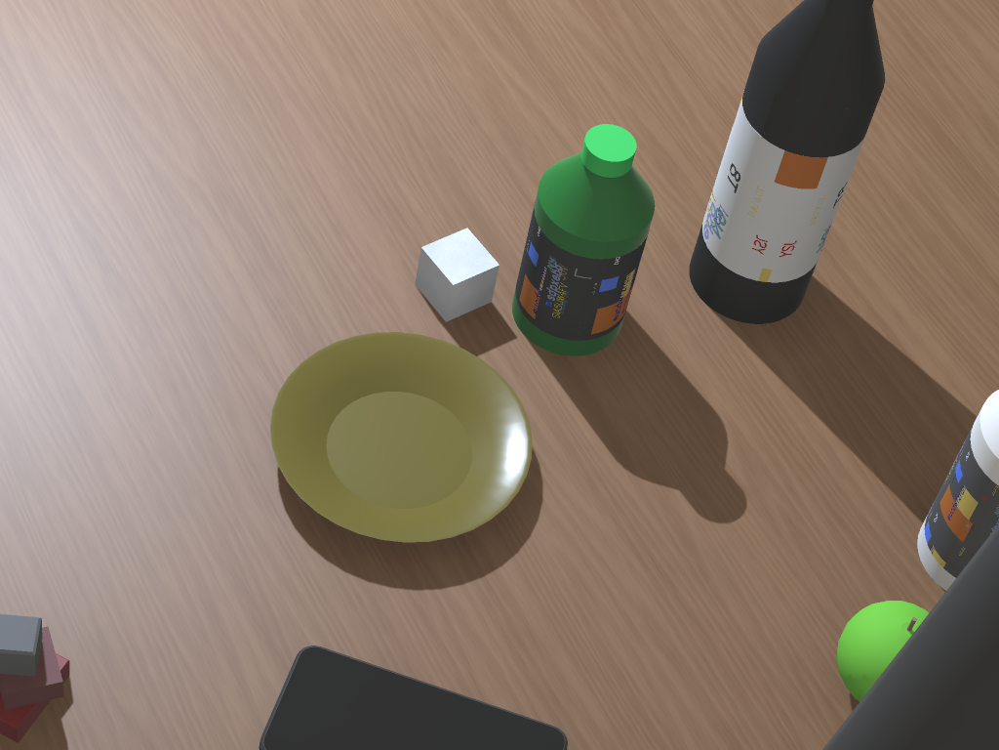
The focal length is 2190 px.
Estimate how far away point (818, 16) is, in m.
1.220
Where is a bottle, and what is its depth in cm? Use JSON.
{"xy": [583, 246], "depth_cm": 126.9}
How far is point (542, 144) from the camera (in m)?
1.457
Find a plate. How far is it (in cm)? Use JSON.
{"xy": [401, 437], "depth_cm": 128.2}
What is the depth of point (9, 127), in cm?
139.8
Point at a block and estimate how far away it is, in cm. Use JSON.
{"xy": [457, 274], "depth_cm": 132.7}
